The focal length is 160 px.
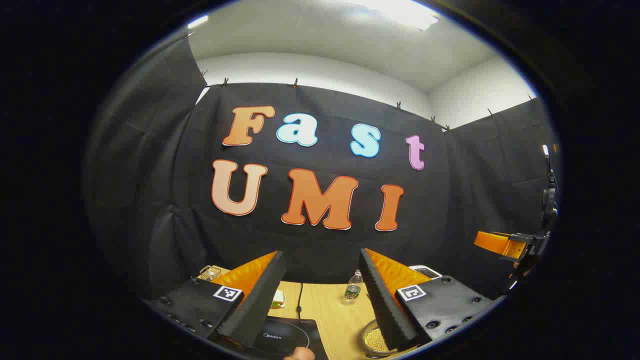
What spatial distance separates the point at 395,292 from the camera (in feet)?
0.213

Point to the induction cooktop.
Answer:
(287, 335)

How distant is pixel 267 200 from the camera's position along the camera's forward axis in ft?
2.436

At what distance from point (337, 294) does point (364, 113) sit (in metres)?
1.137

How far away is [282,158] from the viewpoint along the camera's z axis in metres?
0.773

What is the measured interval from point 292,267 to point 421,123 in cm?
133.6

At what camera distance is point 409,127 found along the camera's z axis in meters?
0.894

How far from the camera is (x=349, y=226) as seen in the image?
768 mm

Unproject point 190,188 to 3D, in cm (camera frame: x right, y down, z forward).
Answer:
(-74.6, 5.7, 70.9)

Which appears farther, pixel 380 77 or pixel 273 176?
pixel 380 77

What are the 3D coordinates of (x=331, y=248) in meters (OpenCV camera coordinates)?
(0.065, 0.395, 0.748)

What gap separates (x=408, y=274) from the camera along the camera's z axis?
0.274 feet

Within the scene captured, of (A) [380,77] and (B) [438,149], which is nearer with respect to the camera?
(B) [438,149]

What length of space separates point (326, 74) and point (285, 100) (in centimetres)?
94.6

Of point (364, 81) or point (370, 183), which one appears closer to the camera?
point (370, 183)

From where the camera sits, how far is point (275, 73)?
1.268 m

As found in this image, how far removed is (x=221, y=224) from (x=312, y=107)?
2.948 feet

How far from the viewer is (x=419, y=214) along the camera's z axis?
2.702 ft
